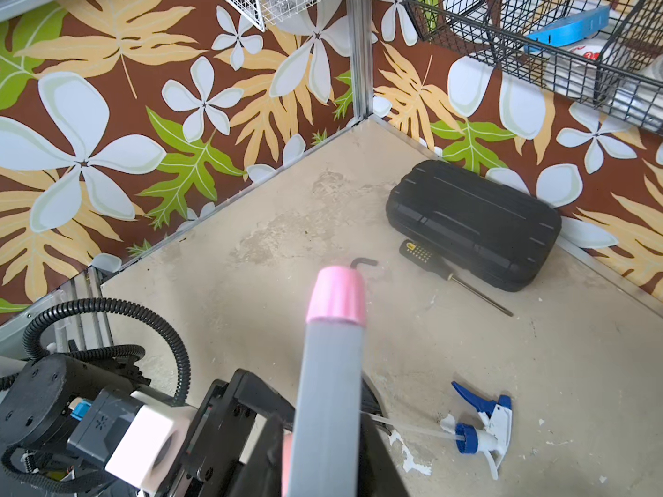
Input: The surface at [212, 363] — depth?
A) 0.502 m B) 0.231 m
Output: A
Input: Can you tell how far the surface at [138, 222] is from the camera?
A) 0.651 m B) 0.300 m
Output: A
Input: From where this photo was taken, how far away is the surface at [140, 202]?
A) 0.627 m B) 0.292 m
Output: A
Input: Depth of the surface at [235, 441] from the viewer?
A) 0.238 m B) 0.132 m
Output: A
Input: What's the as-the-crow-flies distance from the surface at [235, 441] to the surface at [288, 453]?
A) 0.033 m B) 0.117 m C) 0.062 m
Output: B
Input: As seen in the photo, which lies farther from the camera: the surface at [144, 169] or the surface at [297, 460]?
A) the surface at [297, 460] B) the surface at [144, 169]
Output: B
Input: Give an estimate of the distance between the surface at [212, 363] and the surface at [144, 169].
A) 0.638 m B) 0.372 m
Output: B
